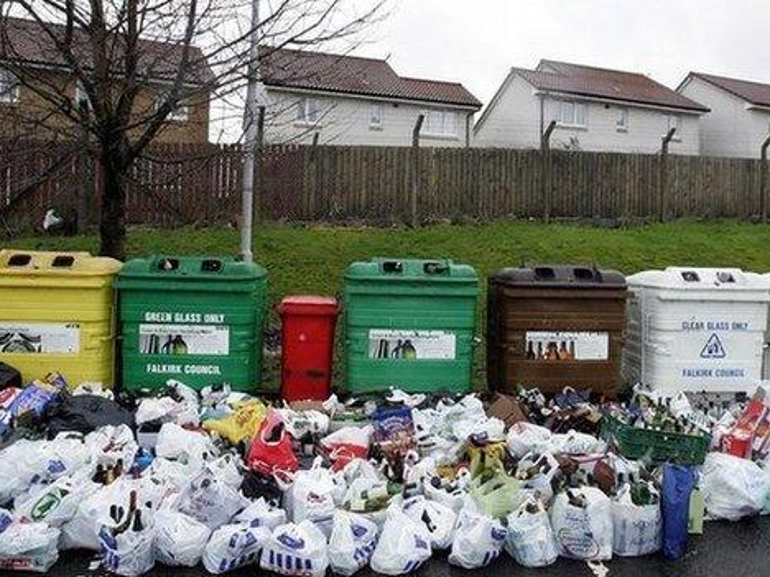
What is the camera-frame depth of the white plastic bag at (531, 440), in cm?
476.6
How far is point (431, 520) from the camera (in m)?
3.83
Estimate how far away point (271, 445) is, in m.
4.36
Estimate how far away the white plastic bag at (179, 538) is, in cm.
360.0
